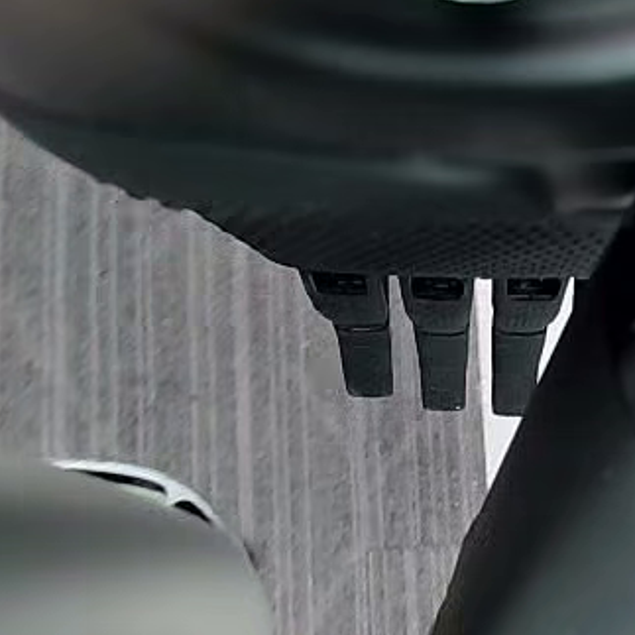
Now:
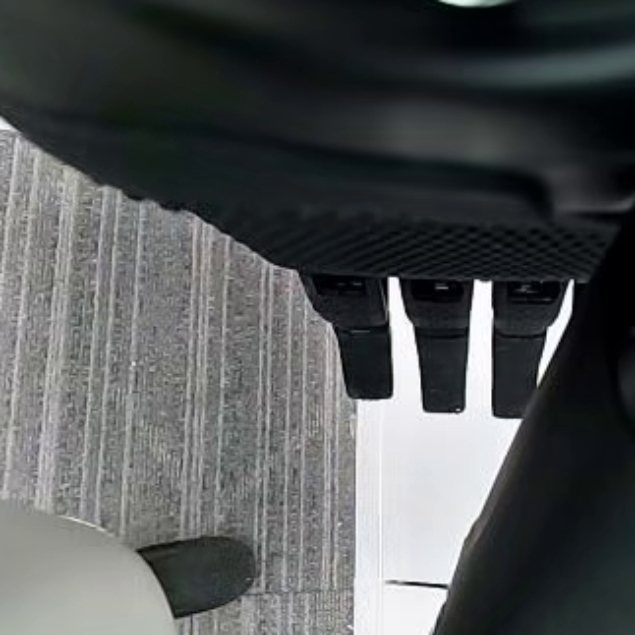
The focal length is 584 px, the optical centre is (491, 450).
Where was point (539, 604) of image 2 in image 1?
on the gripper
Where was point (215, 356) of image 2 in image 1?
hidden
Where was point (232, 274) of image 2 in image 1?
hidden
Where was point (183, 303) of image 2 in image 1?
hidden
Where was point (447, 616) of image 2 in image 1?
on the gripper
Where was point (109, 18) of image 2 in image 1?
on the gripper
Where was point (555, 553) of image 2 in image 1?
on the gripper
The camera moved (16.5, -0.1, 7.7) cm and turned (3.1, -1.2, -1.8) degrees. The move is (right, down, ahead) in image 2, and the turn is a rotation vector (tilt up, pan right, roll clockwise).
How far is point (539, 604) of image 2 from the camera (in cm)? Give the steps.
Same point in image 1: it moves with the camera, so can't triangulate
Depth by eye ~ 5.4 cm
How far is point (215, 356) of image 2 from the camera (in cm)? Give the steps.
Same point in image 1: hidden, so can't triangulate
Depth by eye ~ 59.9 cm
